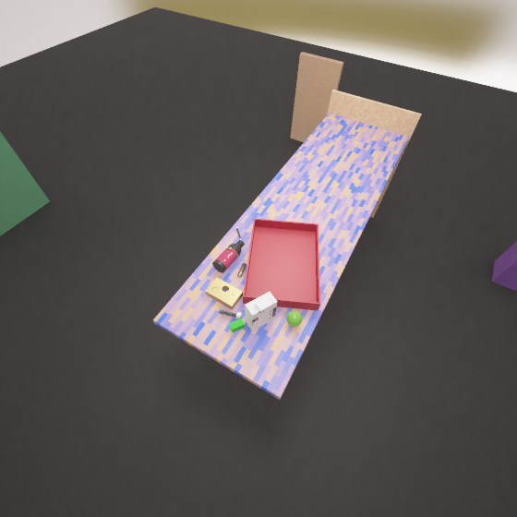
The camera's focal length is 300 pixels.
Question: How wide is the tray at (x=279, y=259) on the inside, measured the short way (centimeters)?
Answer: 27.1 centimeters.

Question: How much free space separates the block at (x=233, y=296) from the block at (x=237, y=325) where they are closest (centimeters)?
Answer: 5.9 centimeters.

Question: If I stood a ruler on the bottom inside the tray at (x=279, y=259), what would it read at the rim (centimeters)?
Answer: 4.7 centimeters.

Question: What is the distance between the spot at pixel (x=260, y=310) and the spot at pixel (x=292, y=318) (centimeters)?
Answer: 13.7 centimeters.

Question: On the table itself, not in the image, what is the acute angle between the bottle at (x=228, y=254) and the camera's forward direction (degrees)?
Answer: 32°.

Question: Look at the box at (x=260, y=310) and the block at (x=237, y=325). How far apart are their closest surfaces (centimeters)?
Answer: 1.3 centimeters.

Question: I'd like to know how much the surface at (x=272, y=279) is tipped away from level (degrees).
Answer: 0°.

